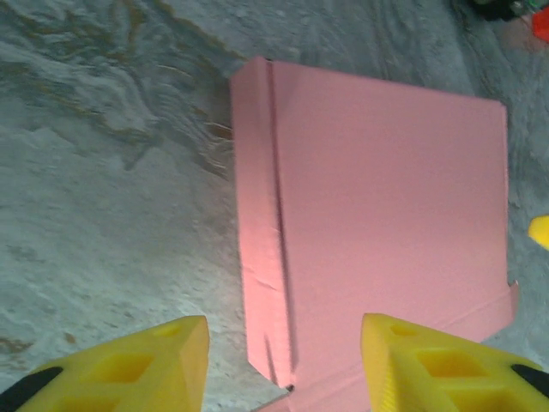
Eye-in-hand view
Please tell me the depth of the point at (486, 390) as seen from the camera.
Roughly 5.7 centimetres from the viewpoint.
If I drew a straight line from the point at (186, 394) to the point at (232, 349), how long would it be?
It's about 7.9 centimetres.
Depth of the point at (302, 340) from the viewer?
Its depth is about 13.7 centimetres.
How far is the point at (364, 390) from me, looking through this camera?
Depth: 15.9 centimetres.
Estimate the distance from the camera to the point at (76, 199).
The camera is 11.6 centimetres from the point at (76, 199).
